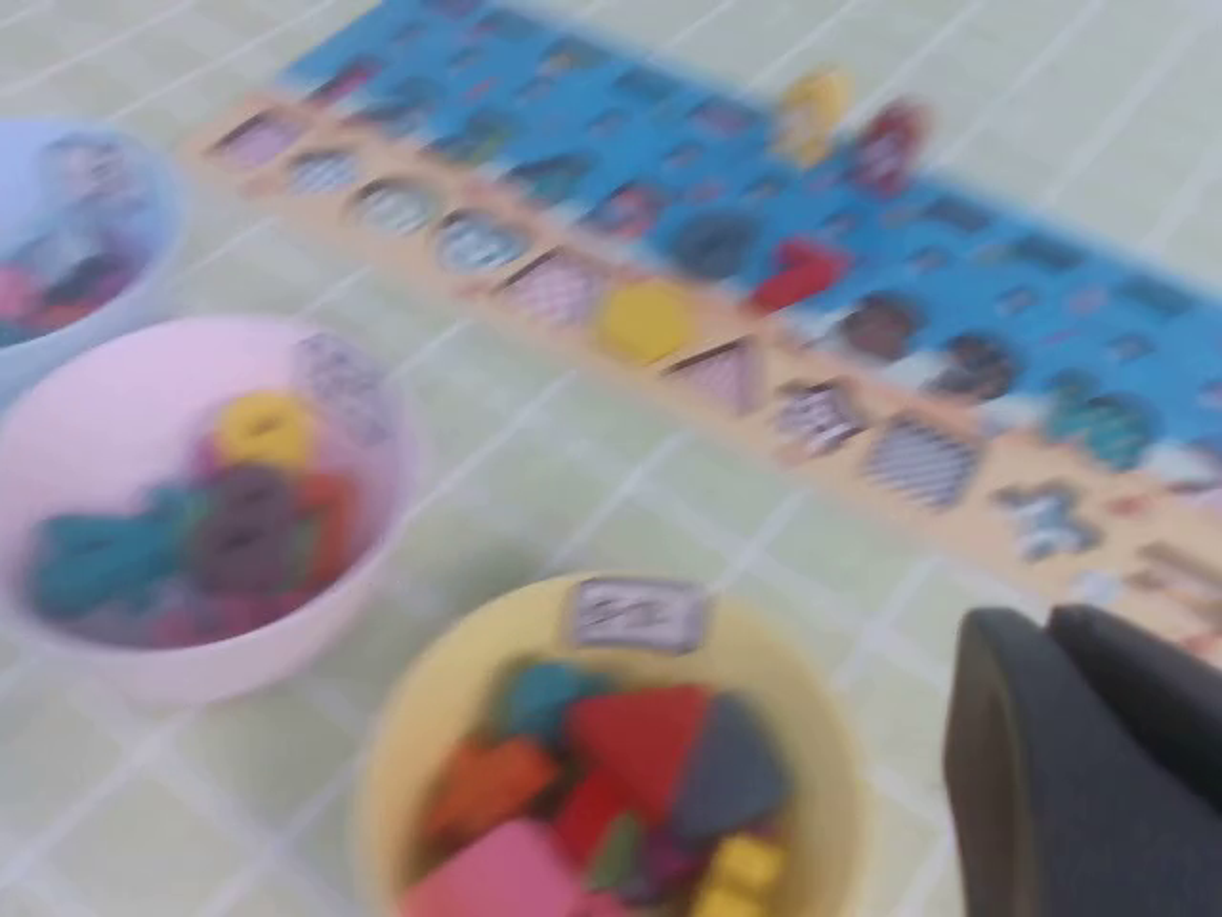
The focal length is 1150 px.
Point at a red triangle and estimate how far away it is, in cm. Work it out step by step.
Pixel: (638, 734)
Opposite edges: (569, 714), (685, 759)
Size in pixels = sqrt((685 - 569)^2 + (759 - 714)^2) = 124 px
Physical size: about 3.1 cm
Depth = focal length * physical size / size in pixels = 1150 * 3.1 / 124 = 28.8 cm
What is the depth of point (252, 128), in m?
0.502
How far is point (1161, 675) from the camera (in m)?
0.096
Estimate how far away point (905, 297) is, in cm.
44.7
